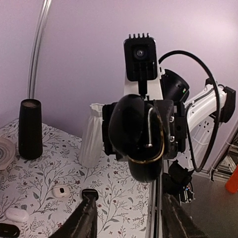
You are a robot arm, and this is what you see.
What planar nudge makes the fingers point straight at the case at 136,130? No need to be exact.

Right 0 cm / up 4 cm.

